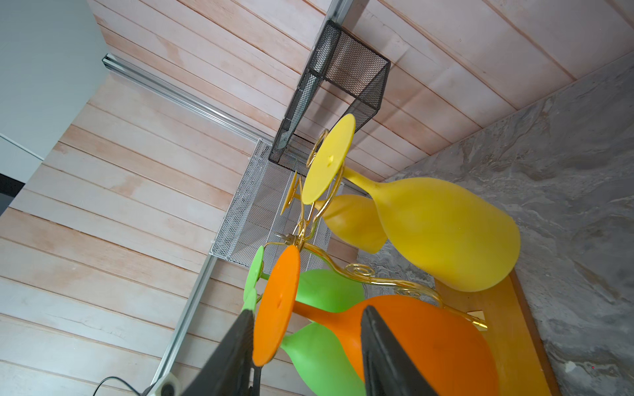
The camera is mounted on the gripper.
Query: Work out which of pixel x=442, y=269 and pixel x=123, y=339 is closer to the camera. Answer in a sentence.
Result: In the comparison between pixel x=442, y=269 and pixel x=123, y=339, the closer to the camera is pixel x=442, y=269.
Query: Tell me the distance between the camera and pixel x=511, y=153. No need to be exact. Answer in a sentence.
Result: Looking through the camera, pixel x=511, y=153 is about 395 millimeters away.
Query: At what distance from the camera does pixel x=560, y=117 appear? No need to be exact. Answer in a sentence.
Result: In camera coordinates, pixel x=560, y=117 has a depth of 347 millimeters.
